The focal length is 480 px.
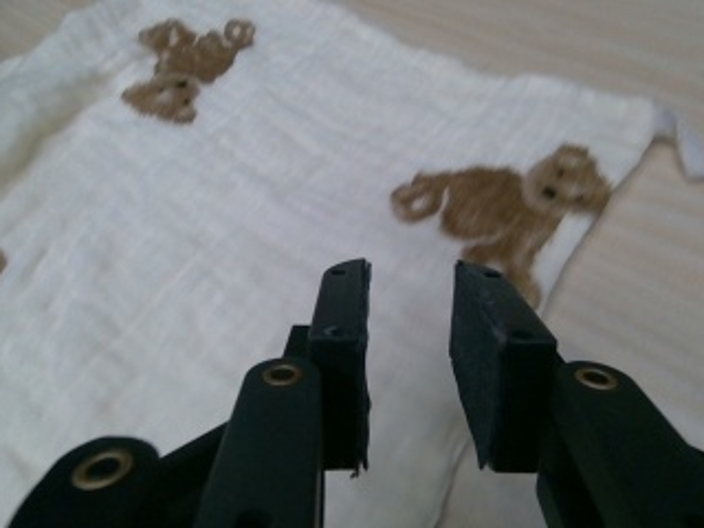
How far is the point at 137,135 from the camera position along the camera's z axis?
0.702 ft

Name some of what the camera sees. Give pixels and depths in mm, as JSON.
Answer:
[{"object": "fabric", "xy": [260, 185], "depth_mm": 189}]

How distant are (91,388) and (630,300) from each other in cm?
17.2

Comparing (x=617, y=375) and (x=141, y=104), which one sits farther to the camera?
(x=141, y=104)

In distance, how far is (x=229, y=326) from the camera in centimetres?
15.8

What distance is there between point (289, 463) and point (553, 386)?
0.131 ft

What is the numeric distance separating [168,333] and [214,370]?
0.02m

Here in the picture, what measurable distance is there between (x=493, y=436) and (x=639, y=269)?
108mm

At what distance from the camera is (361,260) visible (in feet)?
0.35

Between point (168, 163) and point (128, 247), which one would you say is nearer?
point (128, 247)

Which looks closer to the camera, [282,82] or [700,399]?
[700,399]

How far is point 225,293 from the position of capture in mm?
165

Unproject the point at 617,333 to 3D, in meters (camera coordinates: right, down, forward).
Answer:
(0.080, 0.021, 0.142)

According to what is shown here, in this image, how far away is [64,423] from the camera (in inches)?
5.81

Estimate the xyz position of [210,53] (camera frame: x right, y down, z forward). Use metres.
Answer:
(-0.071, -0.105, 0.240)

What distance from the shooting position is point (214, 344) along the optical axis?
15.5 centimetres

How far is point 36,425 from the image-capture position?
0.15 metres

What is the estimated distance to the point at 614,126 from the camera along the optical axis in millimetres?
184
